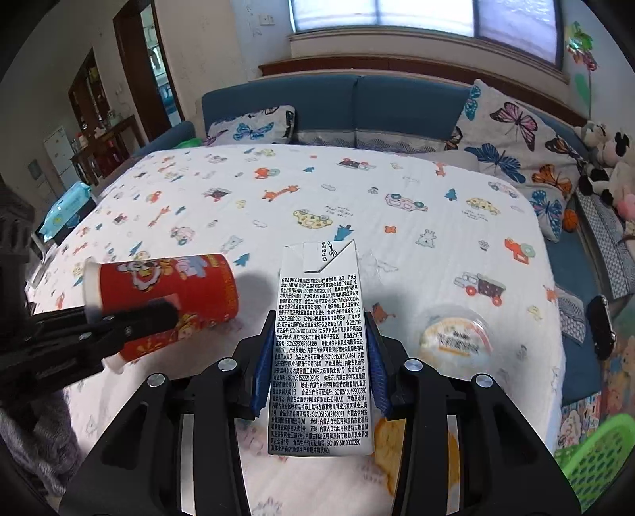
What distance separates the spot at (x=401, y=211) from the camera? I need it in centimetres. Estimated at 27.3 cm.
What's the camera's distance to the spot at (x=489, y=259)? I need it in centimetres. I'd say 21.2 cm.
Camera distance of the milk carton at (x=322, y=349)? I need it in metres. 0.096 m.
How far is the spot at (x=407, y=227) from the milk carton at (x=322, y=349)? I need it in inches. I get 7.8 in.
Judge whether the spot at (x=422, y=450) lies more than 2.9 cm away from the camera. yep
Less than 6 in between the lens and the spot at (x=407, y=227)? nope
